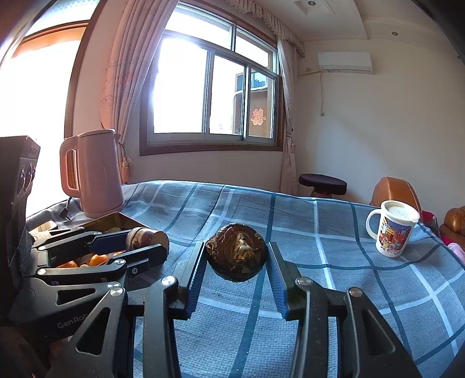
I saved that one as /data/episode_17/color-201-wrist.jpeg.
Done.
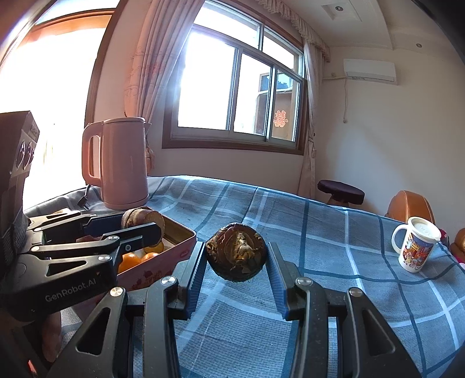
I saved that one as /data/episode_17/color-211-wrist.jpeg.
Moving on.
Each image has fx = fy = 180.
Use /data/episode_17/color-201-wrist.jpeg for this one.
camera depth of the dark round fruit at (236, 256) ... 10.2cm
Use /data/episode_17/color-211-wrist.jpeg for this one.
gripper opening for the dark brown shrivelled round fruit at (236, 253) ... 3.8cm
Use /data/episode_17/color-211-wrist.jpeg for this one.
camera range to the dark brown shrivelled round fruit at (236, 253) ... 10.4cm
